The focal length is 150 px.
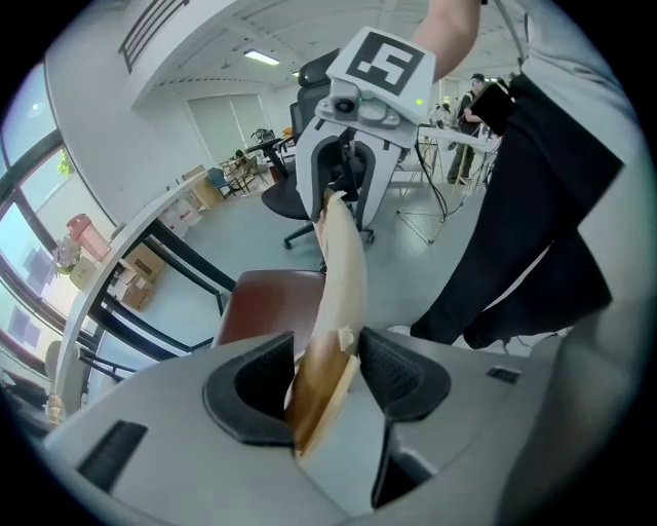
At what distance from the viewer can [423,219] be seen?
1.113m

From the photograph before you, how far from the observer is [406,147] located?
125 millimetres

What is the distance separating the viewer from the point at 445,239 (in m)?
0.945

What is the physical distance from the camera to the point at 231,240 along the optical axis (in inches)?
58.16

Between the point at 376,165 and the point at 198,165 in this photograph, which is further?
the point at 198,165

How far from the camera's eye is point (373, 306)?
2.557 feet

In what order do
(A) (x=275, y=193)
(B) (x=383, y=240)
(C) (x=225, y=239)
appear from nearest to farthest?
(A) (x=275, y=193) → (B) (x=383, y=240) → (C) (x=225, y=239)

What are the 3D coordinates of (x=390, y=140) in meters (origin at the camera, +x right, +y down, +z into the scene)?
(0.066, -0.121, 0.127)

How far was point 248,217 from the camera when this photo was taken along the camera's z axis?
173.7cm

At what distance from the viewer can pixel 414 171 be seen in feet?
4.823

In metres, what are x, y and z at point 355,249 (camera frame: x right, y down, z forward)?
(0.022, -0.007, 0.108)

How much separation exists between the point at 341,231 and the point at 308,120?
1.114m

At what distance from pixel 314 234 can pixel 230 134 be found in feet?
14.122

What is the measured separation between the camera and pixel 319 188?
155mm

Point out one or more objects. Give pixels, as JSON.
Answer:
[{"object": "seat", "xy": [263, 302]}, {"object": "backrest", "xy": [310, 101]}]

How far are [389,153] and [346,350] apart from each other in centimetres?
17.6

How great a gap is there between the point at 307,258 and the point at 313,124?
3.192 feet
